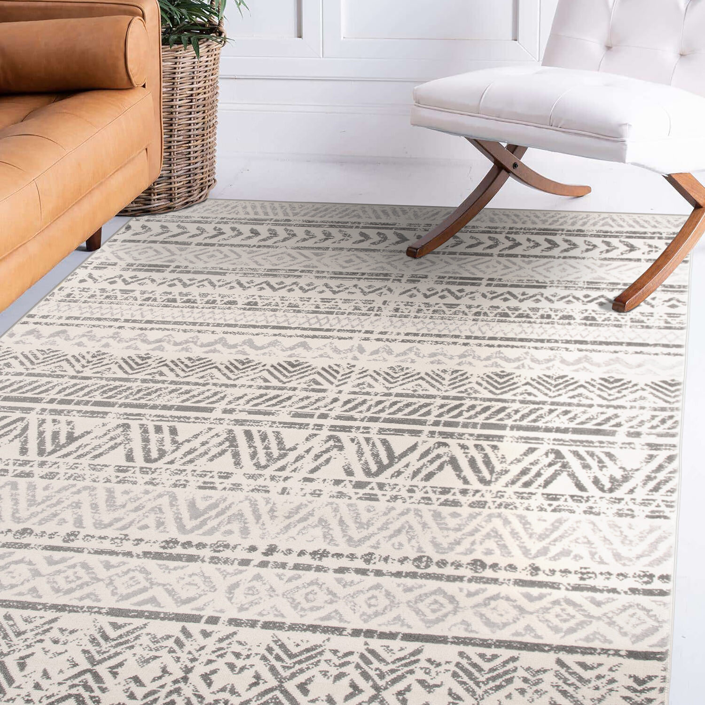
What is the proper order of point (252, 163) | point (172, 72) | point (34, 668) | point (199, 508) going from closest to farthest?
point (34, 668), point (199, 508), point (172, 72), point (252, 163)

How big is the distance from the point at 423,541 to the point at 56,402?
77cm

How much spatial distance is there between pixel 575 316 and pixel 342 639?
42.5 inches

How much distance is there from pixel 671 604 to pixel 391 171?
2.12m

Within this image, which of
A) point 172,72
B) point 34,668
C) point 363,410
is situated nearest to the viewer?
point 34,668

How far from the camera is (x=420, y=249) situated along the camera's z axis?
84.7 inches

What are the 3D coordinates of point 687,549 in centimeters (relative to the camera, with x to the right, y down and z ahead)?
(48, 28, 116)

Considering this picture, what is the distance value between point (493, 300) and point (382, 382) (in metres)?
0.47

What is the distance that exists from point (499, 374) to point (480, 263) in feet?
1.88

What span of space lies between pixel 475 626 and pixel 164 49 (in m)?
1.91

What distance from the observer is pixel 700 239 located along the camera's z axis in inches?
87.4

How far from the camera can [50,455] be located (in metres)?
1.38

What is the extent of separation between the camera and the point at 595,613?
105 centimetres

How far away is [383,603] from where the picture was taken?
1067 mm

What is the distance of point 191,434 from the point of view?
56.8 inches

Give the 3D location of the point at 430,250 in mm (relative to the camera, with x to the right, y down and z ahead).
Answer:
(209, -274, 2176)

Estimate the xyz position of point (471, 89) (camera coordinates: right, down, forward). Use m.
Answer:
(0.28, -0.63, 1.93)

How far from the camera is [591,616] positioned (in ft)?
3.43

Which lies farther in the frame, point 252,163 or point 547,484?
point 252,163

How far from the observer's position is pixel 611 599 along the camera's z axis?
3.51 ft

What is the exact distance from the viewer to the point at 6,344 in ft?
5.69

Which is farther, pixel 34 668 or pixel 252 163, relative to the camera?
pixel 252 163

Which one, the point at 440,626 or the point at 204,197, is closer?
the point at 440,626
